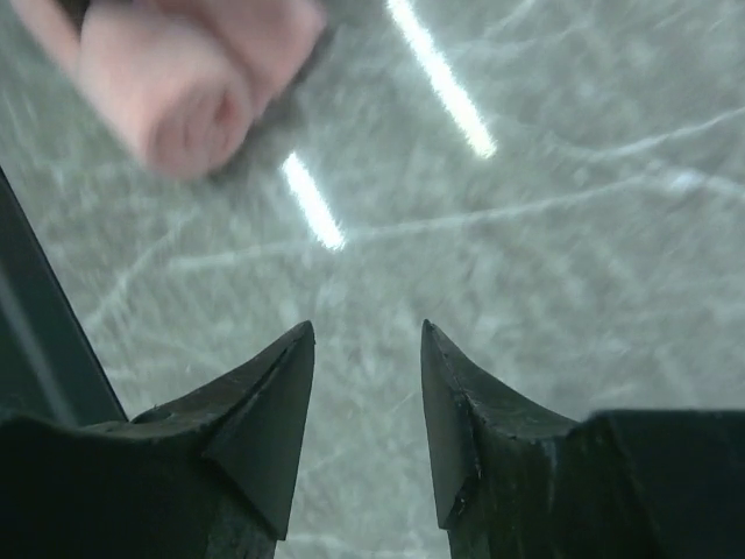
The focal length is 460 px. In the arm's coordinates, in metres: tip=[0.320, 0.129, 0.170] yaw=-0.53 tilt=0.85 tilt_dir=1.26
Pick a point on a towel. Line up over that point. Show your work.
Towel: pixel (272, 35)
Spot straight below the gripper: (433, 292)
Gap right in the picture ≈ -0.104 m
Gap up in the picture ≈ 0.170 m
Picture right, in the arm's axes = (cos(yaw), sin(yaw)) = (cos(-0.53), sin(-0.53)) = (0.863, -0.506)
Picture up, in the arm's axes = (-sin(yaw), cos(yaw)) = (0.506, 0.863)
Move = gap right · picture right + gap up · picture up = -0.104 · (0.863, -0.506) + 0.170 · (0.506, 0.863) = (-0.004, 0.199) m
Target = tip + move = (0.320, 0.129) + (-0.004, 0.199) = (0.316, 0.328) m
Distance to move = √((-0.004)² + 0.199²) = 0.199 m
Lined up before moving (within 0.02 m)? 0.199 ≥ 0.02, so no
